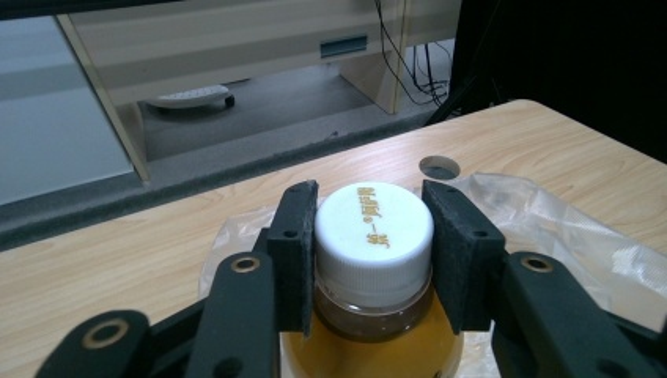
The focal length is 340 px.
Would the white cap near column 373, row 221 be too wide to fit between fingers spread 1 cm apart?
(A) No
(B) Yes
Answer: (B) Yes
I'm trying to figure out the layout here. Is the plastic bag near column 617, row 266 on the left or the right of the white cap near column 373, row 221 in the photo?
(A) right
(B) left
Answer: (A) right
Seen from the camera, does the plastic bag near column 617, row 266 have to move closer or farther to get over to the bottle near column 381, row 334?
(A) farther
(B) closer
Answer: (B) closer
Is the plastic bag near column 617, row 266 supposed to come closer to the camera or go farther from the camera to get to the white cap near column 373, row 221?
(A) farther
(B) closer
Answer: (B) closer
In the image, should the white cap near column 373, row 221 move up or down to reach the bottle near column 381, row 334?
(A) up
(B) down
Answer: (B) down
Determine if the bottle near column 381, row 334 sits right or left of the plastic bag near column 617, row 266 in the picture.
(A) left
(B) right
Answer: (A) left
